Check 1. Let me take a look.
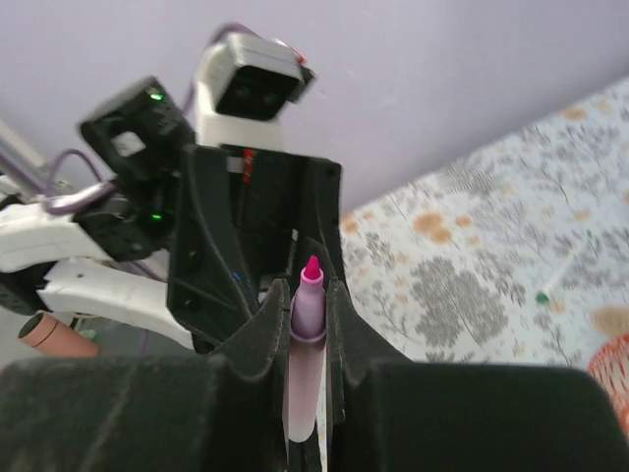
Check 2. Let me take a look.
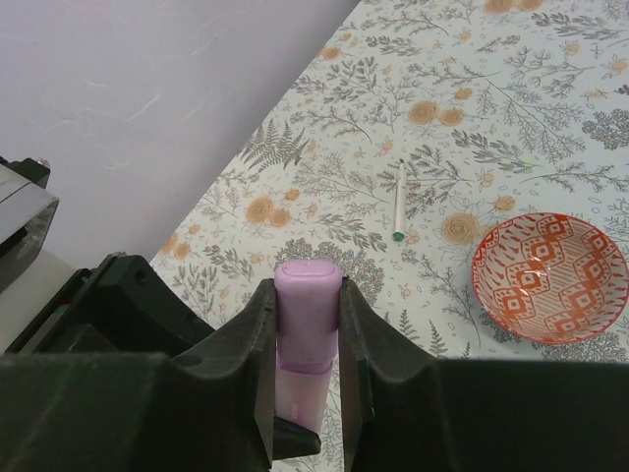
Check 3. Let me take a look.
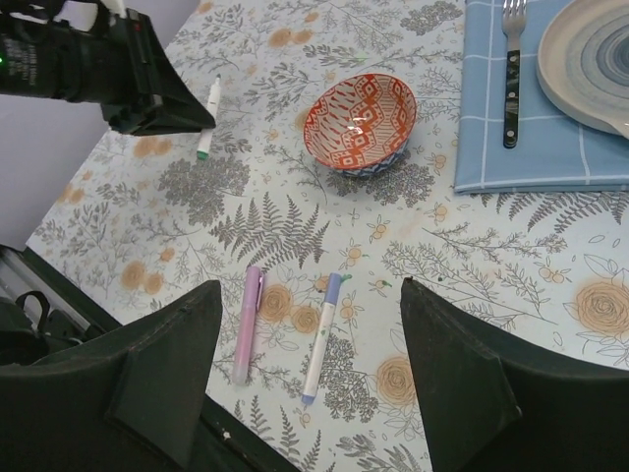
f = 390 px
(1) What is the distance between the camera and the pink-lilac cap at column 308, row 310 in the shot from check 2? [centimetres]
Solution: 13.4
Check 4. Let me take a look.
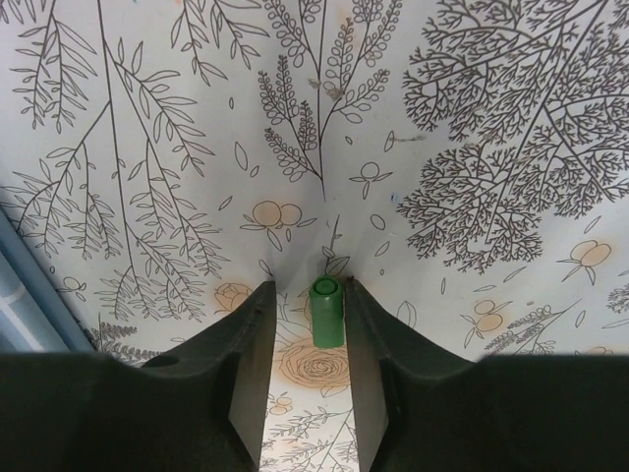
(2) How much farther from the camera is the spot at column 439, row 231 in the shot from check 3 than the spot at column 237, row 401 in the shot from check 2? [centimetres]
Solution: 30.7
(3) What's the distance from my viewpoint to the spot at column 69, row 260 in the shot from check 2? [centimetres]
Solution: 56.3
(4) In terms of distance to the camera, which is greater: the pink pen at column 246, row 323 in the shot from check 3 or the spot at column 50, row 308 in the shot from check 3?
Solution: spot at column 50, row 308 in the shot from check 3
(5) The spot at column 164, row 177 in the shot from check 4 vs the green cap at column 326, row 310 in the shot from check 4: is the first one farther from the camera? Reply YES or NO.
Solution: NO
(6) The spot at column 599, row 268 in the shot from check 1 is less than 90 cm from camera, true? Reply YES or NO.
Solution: YES
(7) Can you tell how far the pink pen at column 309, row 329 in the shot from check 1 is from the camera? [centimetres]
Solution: 12.8
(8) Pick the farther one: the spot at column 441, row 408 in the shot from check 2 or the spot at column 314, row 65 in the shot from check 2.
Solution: spot at column 314, row 65 in the shot from check 2
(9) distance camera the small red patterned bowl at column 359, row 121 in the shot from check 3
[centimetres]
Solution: 43.8
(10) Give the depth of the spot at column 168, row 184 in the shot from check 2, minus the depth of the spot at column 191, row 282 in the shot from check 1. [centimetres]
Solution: 40.3
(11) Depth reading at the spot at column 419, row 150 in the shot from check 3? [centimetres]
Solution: 41.2
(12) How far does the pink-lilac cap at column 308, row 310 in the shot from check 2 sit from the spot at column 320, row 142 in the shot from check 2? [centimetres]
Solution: 46.9
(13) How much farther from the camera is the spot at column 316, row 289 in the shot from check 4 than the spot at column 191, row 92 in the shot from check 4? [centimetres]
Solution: 4.3
